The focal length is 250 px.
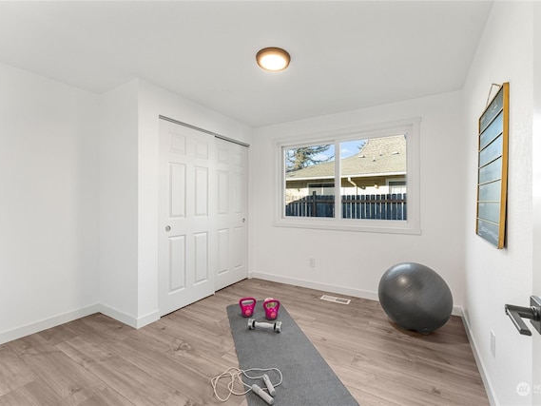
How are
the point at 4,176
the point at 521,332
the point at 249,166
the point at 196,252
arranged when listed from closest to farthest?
the point at 521,332, the point at 4,176, the point at 196,252, the point at 249,166

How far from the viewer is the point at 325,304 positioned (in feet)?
9.79

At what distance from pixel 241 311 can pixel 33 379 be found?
5.39 ft

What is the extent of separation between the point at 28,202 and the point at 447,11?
3636 millimetres

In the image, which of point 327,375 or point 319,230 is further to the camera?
point 319,230

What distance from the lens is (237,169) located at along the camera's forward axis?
3851 mm

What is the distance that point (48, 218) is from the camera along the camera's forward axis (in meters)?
2.56

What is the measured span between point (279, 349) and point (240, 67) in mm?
2449

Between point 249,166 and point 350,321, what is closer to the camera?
point 350,321

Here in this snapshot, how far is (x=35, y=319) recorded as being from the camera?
8.08 ft

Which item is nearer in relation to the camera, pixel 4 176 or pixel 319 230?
pixel 4 176

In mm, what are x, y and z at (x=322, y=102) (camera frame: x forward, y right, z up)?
(3020, 631, 1205)

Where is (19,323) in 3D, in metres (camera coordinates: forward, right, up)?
(2.37, -2.22, -1.07)

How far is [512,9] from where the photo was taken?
117cm

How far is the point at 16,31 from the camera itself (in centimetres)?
189

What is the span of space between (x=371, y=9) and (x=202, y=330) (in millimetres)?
2864

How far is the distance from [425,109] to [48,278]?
14.0 feet

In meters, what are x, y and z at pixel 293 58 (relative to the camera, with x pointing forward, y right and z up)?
(2.12, 0.19, 1.21)

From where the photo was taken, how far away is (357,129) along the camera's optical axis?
3.22 meters

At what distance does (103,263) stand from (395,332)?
121 inches

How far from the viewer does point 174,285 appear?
2883 mm

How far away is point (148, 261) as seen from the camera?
2.61 metres

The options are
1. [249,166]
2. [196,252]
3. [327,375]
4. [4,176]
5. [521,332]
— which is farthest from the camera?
[249,166]
